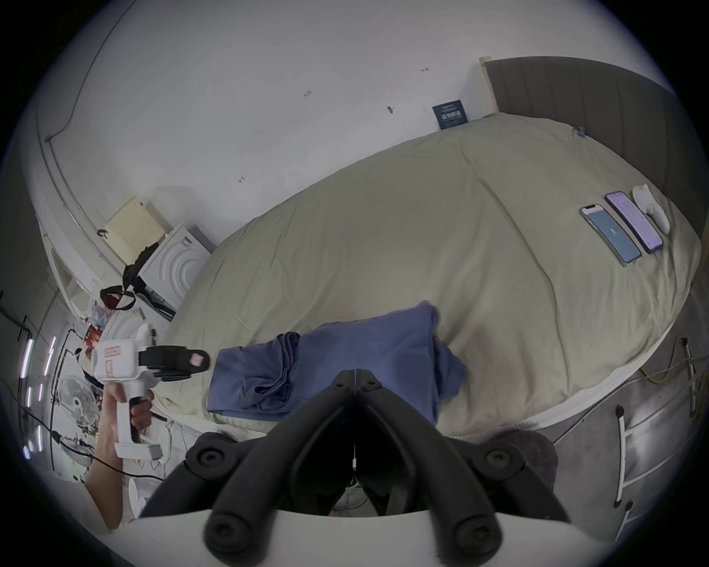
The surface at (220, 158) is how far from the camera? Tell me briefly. The camera is 101.0 centimeters from the surface at (220, 158).
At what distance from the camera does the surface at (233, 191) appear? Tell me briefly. 118.9 centimeters.
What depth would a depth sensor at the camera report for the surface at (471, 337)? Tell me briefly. Roughly 22.9 centimeters.
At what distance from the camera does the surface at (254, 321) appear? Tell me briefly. Around 46.0 centimeters.
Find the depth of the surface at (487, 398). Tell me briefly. It's 17.8 centimeters away.
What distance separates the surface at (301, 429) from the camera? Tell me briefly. About 5.8 centimeters from the camera.
